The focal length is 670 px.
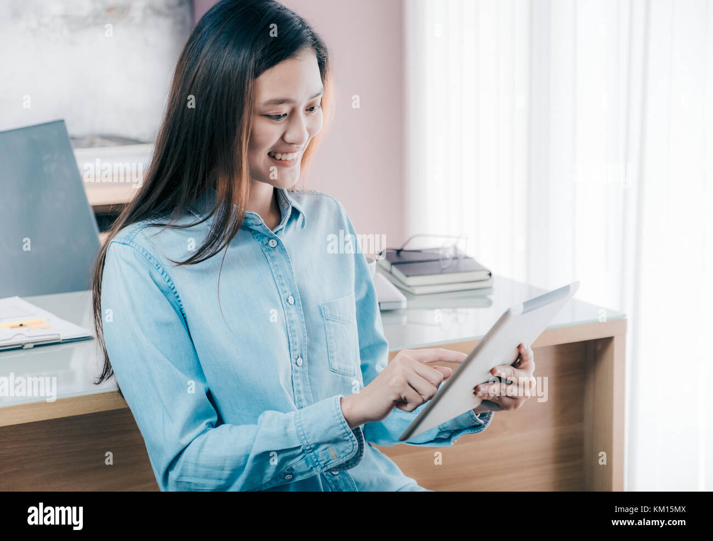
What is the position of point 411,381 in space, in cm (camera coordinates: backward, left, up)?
(-79, -7, -13)

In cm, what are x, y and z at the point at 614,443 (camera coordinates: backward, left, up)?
(-129, -50, -33)

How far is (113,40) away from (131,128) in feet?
1.28

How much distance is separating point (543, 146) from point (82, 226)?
138 centimetres

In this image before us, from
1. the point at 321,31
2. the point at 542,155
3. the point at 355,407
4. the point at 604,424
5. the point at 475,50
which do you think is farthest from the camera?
the point at 321,31

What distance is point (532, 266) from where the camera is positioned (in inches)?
86.3

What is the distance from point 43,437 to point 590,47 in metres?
1.63

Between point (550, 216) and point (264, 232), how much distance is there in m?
1.32

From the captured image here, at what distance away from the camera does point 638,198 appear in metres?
1.67

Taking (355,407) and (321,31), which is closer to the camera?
(355,407)

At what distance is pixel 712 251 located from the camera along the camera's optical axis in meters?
1.51

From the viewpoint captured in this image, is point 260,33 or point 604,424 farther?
point 604,424

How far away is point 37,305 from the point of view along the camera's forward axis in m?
1.40

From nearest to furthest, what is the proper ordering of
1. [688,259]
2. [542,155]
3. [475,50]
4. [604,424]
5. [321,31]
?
1. [604,424]
2. [688,259]
3. [542,155]
4. [475,50]
5. [321,31]

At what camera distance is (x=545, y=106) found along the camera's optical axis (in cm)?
206

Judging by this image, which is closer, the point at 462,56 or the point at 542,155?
the point at 542,155

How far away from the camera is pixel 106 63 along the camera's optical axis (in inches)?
117

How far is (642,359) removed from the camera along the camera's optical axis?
1.68 meters

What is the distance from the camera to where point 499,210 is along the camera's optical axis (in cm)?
241

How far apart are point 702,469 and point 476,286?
0.72 m

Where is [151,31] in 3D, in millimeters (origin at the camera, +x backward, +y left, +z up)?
(-3014, 930, 1081)

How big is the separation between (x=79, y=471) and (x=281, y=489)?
360 mm
